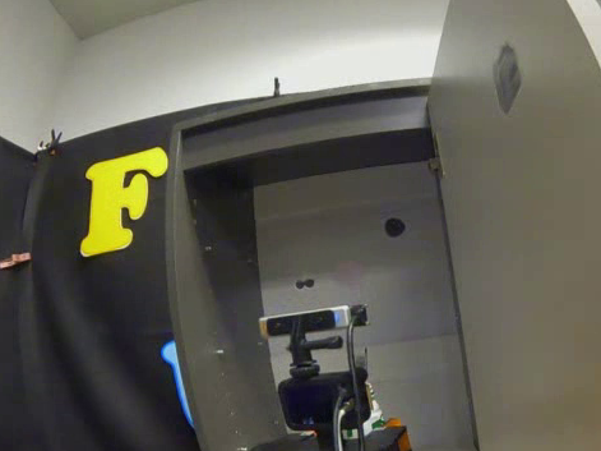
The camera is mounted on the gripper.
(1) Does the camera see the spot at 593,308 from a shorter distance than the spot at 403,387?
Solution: Yes
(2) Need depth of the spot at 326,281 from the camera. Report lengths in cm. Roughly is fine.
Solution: 80
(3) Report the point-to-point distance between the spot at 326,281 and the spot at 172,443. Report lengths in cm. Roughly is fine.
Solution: 59
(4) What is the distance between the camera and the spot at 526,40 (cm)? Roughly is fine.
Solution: 16
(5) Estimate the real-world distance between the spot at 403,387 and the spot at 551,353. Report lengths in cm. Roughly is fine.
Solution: 63
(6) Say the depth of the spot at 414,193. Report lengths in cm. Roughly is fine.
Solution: 80
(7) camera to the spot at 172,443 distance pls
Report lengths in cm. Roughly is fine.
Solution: 84
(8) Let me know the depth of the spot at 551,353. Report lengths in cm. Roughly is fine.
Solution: 17
